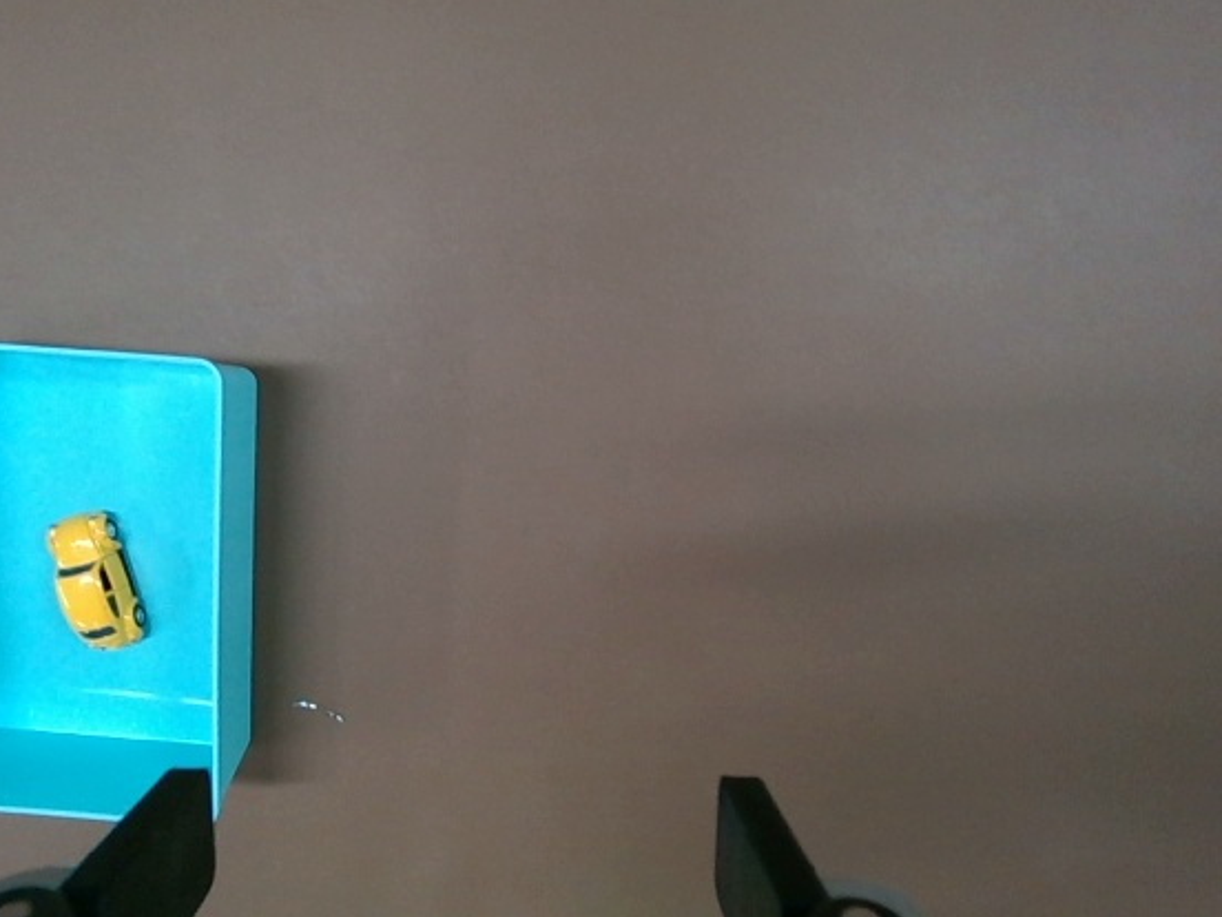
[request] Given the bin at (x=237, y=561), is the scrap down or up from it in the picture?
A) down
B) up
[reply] A
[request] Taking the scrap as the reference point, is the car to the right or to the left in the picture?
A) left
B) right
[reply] A
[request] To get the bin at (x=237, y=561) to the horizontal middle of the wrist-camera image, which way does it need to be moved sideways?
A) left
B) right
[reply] B
